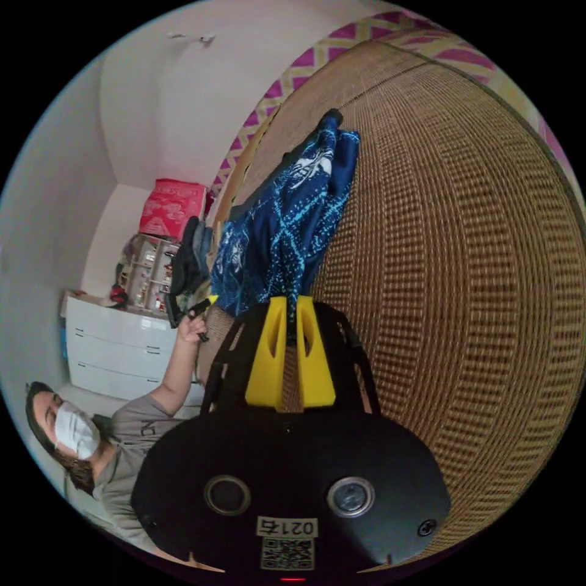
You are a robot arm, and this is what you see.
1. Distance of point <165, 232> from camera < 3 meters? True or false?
true
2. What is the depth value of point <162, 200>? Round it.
1.9 meters
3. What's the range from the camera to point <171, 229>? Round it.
2.1 meters
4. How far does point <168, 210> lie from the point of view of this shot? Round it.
2.0 meters
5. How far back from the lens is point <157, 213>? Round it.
2.0 meters
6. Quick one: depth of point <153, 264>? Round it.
2.2 meters
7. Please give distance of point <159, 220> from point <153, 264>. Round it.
0.7 meters
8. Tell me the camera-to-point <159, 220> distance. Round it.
2.0 meters
